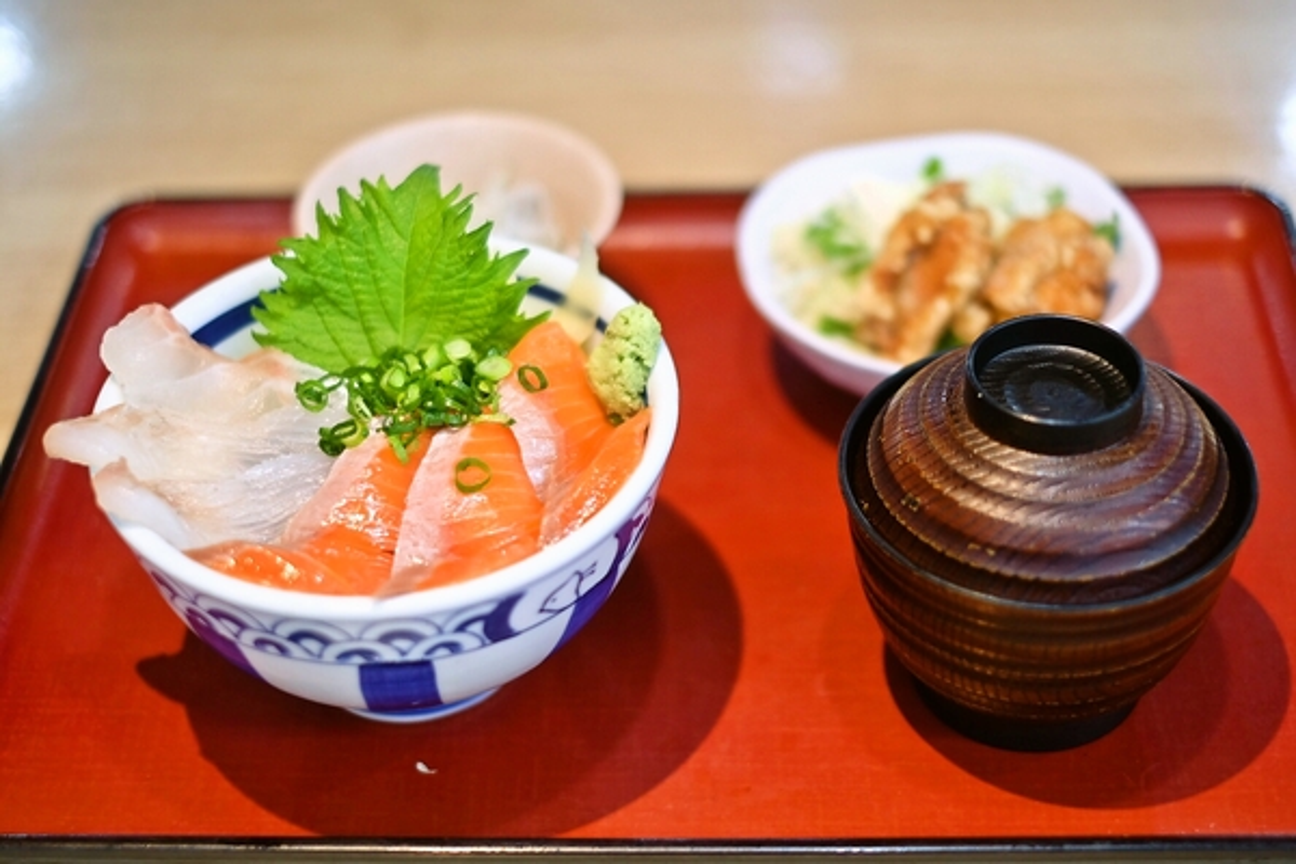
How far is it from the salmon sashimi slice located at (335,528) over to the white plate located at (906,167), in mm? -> approx. 298 mm
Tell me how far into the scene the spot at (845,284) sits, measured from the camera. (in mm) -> approx. 660 mm
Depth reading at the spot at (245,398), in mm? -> approx. 509 mm
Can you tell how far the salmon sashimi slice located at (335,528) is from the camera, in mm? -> approx. 473 mm
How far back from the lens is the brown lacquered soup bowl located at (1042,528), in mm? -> approx. 447 mm
